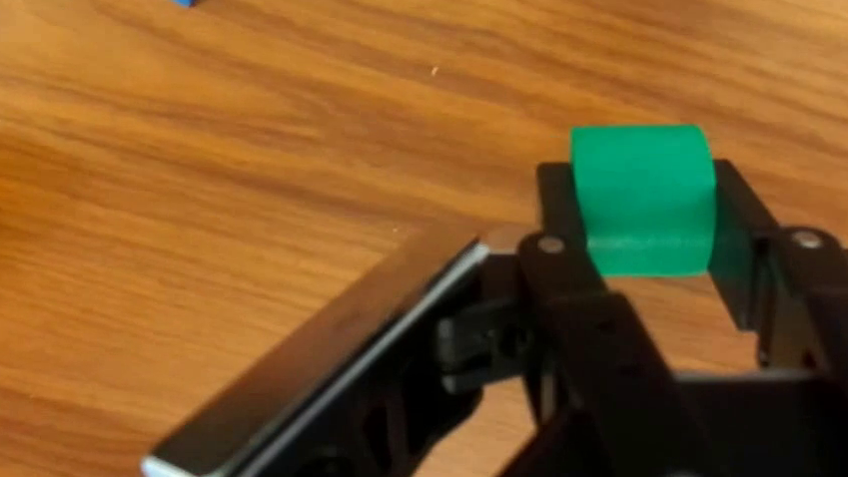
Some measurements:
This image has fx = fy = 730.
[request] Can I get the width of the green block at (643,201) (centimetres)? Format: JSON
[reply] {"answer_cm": 2.9}
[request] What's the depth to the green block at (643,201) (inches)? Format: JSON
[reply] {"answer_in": 6.0}
